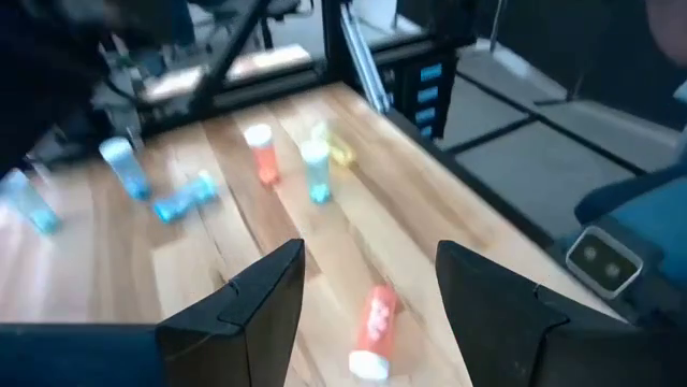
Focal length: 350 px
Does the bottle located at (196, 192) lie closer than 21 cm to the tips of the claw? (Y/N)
N
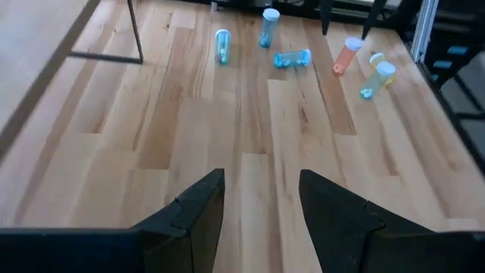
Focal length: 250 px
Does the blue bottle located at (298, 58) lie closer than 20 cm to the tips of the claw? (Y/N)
N
